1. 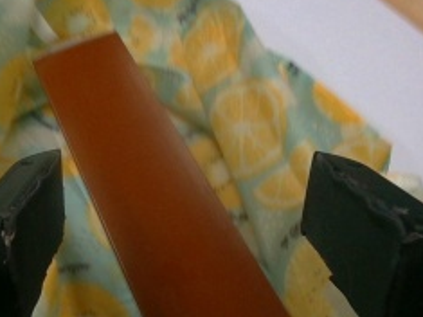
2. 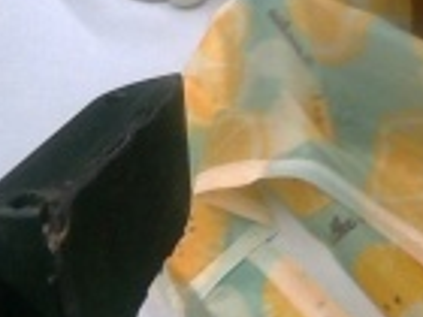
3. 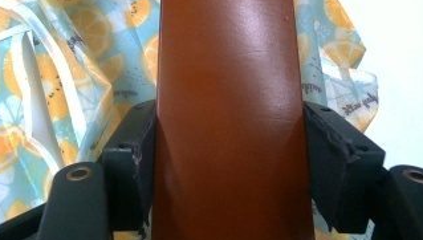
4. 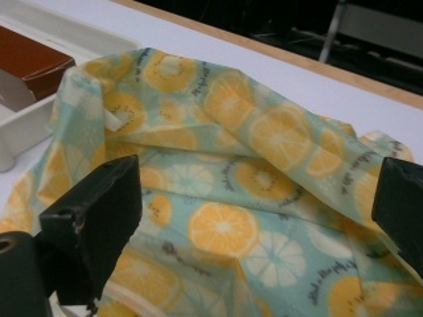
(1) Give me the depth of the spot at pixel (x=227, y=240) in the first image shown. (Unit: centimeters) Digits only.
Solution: 15.9
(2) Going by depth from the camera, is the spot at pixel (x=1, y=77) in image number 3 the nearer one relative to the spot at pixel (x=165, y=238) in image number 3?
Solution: No
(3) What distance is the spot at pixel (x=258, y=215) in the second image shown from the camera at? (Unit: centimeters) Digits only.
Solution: 19.3
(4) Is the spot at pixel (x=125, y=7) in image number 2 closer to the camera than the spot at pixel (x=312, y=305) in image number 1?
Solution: No
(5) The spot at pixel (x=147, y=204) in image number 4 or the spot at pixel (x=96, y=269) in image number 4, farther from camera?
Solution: spot at pixel (x=147, y=204) in image number 4
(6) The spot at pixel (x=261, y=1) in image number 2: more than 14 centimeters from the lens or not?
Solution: Yes
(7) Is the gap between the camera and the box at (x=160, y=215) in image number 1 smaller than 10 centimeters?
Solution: No
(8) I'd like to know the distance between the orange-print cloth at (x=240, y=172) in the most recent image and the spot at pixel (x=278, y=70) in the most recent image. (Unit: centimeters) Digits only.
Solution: 21.1
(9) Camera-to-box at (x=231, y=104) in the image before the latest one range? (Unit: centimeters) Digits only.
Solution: 8.4
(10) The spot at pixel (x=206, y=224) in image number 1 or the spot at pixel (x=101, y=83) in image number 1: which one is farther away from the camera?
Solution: spot at pixel (x=101, y=83) in image number 1
